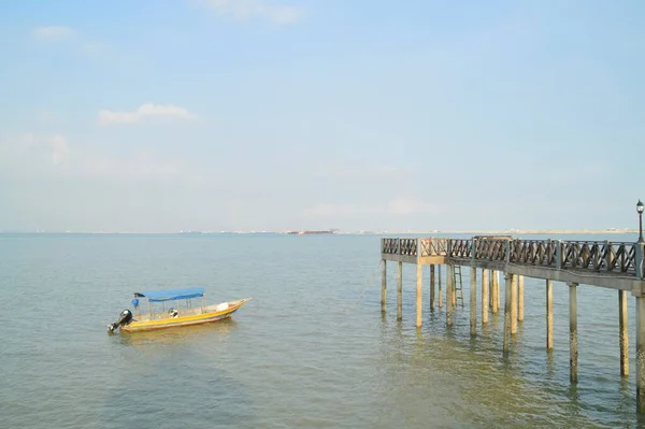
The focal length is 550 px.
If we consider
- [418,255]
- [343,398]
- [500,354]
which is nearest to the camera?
[343,398]

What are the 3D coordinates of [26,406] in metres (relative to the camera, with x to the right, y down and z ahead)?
(-10.77, 6.99, 19.97)

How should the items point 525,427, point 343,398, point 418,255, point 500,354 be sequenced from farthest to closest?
point 418,255, point 500,354, point 343,398, point 525,427

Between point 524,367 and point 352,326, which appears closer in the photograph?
point 524,367

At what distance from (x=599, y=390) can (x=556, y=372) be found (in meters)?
2.53

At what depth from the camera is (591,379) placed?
2180 centimetres

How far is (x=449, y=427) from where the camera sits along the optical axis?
17.4 meters

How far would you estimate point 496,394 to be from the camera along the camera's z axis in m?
20.3

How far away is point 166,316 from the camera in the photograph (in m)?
35.3

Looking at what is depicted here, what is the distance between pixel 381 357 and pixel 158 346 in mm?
12190

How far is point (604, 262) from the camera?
18.6m

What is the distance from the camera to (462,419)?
708 inches

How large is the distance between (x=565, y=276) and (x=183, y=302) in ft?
112

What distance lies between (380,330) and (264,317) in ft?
32.3

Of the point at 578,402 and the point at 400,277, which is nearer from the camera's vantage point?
the point at 578,402

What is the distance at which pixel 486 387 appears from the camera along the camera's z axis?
2108 centimetres

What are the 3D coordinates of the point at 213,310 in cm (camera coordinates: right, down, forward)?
(-734, 643, 3694)

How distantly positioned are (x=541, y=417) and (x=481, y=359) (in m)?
7.16

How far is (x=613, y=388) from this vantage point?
20500 millimetres

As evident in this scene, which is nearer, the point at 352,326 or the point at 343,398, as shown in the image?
the point at 343,398

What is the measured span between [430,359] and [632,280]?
11.1m

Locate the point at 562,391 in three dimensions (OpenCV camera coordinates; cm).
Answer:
(887, 655, 2028)

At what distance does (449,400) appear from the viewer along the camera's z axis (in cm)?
1986
